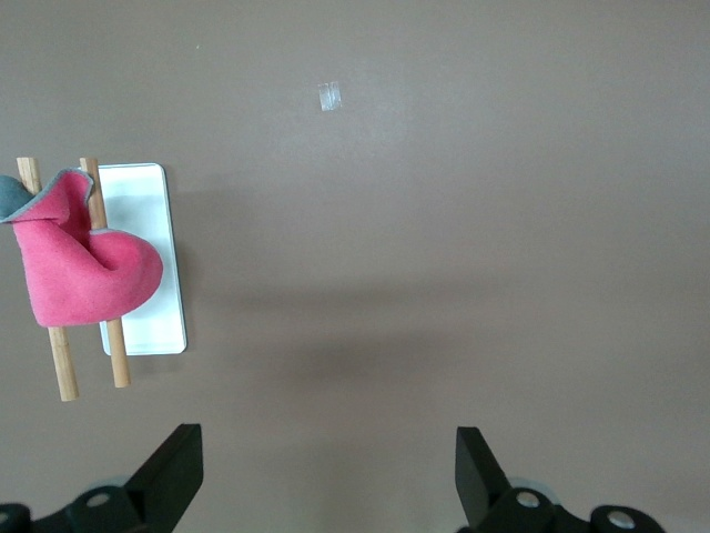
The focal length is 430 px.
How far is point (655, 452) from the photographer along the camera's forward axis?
0.577 m

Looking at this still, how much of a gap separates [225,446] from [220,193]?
34.0cm

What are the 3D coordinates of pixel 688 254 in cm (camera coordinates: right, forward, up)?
(40.8, 52.7, 2.1)

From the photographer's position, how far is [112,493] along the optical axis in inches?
4.18

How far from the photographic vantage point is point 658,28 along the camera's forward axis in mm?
481

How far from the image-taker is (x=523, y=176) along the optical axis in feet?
1.683

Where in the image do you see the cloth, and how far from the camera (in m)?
[82, 261], 0.399 m

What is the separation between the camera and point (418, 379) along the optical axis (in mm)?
562

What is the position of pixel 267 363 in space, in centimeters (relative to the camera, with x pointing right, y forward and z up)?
(-11.9, 56.1, -12.0)

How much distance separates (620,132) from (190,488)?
565 millimetres

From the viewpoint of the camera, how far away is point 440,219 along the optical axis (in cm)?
52.4

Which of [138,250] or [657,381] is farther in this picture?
[657,381]

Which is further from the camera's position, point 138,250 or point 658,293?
point 658,293

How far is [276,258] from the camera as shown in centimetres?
53.5

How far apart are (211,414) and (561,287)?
1.597 feet

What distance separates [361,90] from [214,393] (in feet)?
1.400

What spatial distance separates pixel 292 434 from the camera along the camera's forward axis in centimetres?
58.0

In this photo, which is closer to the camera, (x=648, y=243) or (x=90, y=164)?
(x=90, y=164)
